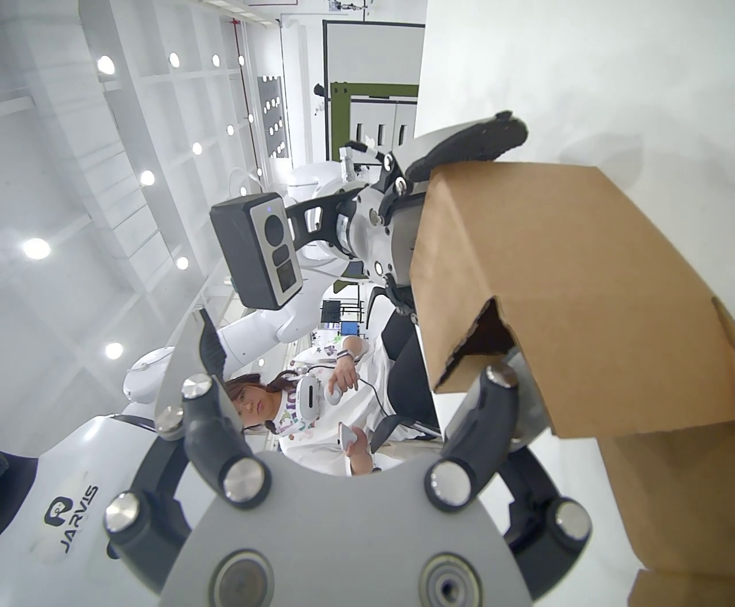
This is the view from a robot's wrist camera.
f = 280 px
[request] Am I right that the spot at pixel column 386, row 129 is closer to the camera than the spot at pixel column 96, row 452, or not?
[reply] No.
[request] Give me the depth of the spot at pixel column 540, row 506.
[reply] 6.7 cm.
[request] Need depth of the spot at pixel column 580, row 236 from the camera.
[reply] 9.4 cm.
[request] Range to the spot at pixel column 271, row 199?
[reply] 15.6 cm.
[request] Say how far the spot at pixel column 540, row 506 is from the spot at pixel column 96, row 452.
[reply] 51.8 cm.
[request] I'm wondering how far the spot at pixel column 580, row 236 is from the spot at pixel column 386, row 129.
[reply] 156.9 cm.
